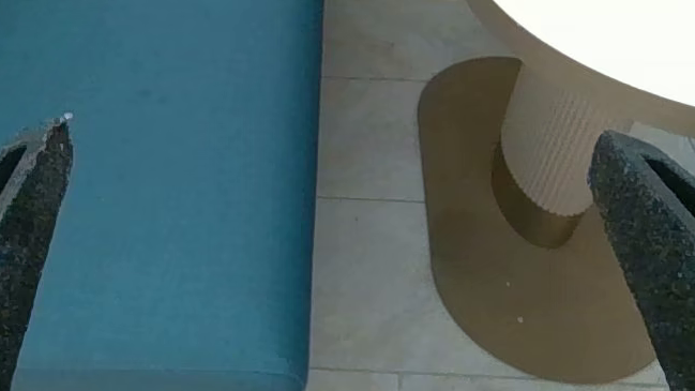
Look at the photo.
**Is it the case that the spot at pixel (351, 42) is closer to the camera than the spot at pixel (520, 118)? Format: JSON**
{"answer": false}

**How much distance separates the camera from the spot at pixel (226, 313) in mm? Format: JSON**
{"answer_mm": 584}

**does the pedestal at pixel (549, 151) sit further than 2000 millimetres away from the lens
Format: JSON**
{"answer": false}

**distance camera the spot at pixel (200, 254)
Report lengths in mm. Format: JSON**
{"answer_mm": 614}

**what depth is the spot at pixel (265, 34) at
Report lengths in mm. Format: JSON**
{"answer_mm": 809}

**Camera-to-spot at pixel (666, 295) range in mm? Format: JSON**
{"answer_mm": 110}

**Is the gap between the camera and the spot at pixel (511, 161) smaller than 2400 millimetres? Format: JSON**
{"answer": true}

